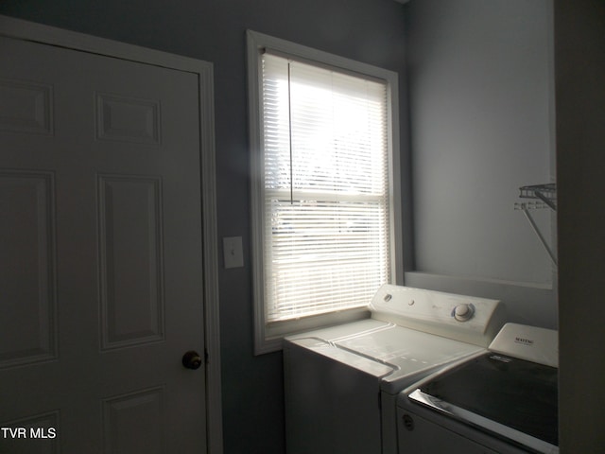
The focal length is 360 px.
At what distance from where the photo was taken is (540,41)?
173 centimetres

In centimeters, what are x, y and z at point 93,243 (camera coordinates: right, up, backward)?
(-78, -6, -134)

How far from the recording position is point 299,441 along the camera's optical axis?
5.57 feet

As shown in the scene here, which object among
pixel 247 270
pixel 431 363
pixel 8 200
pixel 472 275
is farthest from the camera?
pixel 472 275

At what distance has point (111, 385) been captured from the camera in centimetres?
136

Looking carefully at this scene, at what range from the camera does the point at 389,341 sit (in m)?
1.70

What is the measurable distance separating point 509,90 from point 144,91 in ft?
5.86

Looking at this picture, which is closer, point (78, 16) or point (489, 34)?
point (78, 16)

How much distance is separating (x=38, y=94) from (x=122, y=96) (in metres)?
0.27

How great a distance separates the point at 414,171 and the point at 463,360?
130cm

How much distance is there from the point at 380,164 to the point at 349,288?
0.80 m

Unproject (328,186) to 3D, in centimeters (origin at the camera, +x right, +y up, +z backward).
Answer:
(15, 23, -201)

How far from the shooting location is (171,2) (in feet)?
5.04

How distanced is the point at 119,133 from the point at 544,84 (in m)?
1.93

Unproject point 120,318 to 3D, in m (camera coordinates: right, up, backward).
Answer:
(-0.71, -0.35, -1.39)

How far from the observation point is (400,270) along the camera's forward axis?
229 cm

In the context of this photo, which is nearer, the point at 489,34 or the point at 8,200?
the point at 8,200

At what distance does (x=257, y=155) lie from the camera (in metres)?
1.73

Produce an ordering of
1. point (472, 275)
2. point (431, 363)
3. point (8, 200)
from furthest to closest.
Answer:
point (472, 275)
point (431, 363)
point (8, 200)

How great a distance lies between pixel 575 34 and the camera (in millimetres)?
541

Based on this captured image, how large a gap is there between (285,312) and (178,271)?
61 centimetres

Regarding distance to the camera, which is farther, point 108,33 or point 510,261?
point 510,261

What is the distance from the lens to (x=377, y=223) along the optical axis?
224cm
